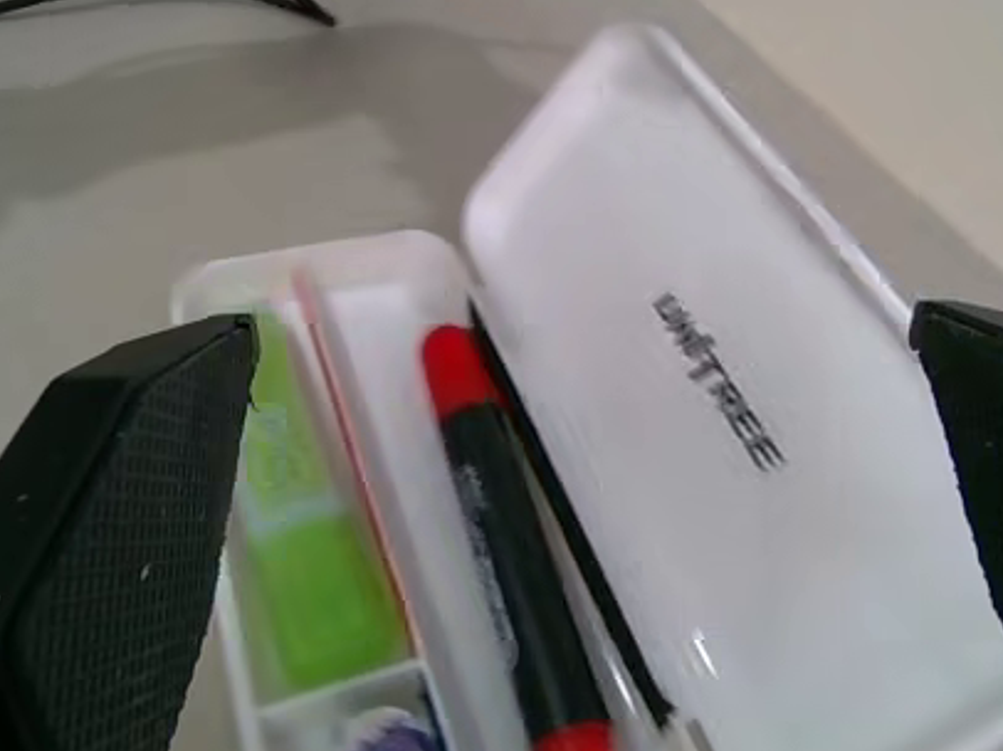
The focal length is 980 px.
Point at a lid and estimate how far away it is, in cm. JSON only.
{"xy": [702, 339], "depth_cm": 24.7}
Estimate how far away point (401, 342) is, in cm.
30.9
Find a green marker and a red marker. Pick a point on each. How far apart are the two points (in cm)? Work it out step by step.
Green marker: at (334, 628), depth ≈ 22.8 cm
Red marker: at (554, 685), depth ≈ 21.6 cm
Difference across the image ≈ 5.2 cm
Depth difference = 22.8 − 21.6 = 1.2 cm
Distance = √(difference across the image² + depth difference²) = √(5.2² + 1.2²) = 5.3 cm
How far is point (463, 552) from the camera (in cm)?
25.8
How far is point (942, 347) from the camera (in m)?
0.098
